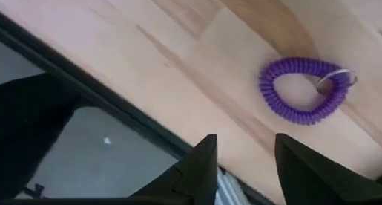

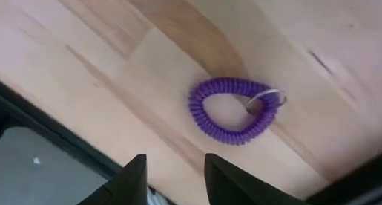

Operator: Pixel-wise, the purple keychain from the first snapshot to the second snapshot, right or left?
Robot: left
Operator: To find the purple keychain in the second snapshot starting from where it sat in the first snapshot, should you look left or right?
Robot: left
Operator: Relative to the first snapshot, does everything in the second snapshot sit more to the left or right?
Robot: left
